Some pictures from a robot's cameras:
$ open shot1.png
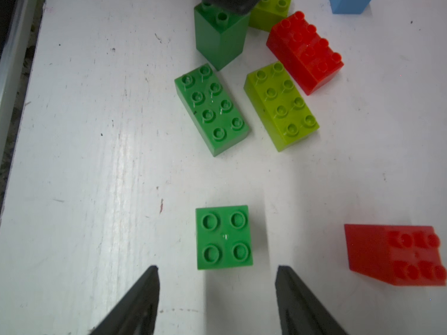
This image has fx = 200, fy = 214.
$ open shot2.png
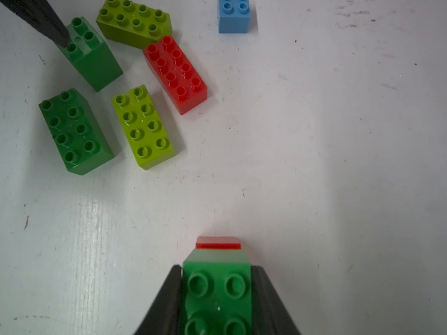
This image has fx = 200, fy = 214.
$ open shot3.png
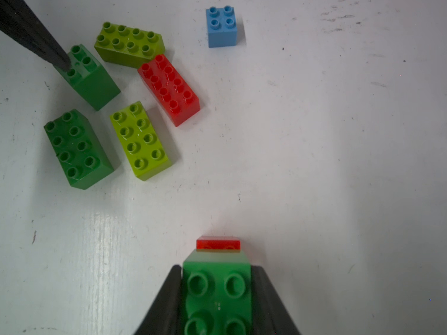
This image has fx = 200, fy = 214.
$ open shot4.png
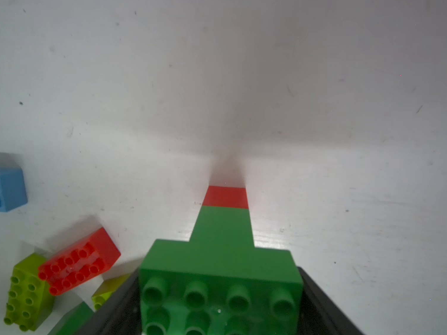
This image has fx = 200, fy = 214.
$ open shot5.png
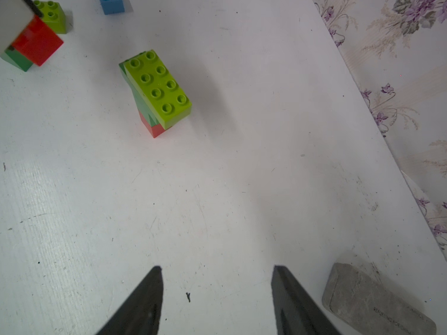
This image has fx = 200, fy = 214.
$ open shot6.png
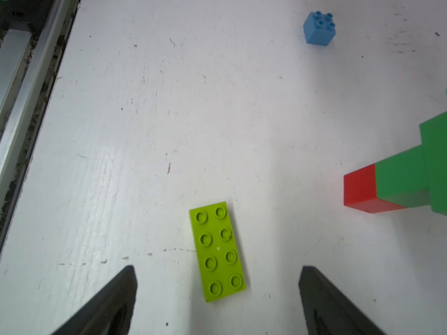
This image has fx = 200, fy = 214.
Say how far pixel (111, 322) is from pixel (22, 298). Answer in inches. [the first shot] ~5.0 inches
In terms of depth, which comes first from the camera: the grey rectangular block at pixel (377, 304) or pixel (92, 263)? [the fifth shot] Pixel (92, 263)
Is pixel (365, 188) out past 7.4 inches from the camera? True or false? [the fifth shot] True
